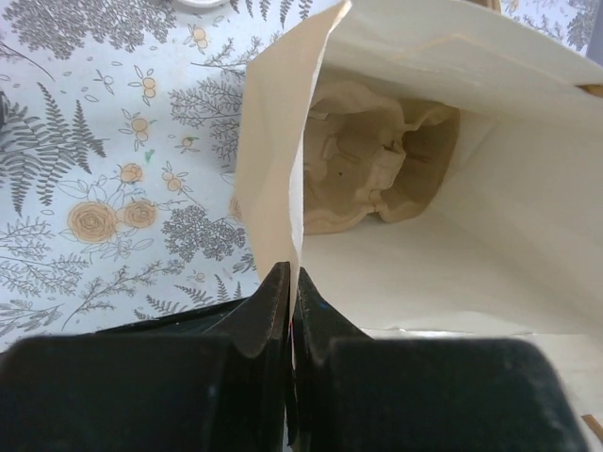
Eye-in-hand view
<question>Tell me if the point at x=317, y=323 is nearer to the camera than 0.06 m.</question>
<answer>No</answer>
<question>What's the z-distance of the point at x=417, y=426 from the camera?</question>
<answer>~0.029 m</answer>
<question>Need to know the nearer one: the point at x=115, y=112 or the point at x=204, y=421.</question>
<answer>The point at x=204, y=421</answer>
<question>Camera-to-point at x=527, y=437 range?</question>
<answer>~0.029 m</answer>
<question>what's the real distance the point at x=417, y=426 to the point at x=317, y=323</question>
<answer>~0.057 m</answer>
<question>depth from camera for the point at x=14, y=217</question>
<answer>~0.311 m</answer>
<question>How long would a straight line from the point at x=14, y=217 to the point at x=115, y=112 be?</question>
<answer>~0.124 m</answer>
